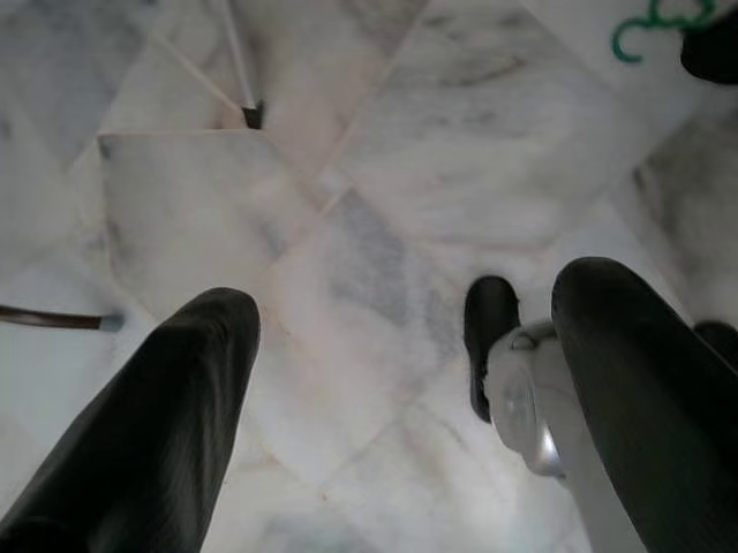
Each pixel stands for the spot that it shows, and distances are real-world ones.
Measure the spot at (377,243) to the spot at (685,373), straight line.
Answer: around 57.7 centimeters
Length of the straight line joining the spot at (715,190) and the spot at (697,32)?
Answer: around 19.6 centimeters
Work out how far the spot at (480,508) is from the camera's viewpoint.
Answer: around 64.1 centimeters
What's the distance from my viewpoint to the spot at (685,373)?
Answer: around 6.4 centimeters
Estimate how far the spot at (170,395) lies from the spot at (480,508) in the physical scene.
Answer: around 67.6 centimeters
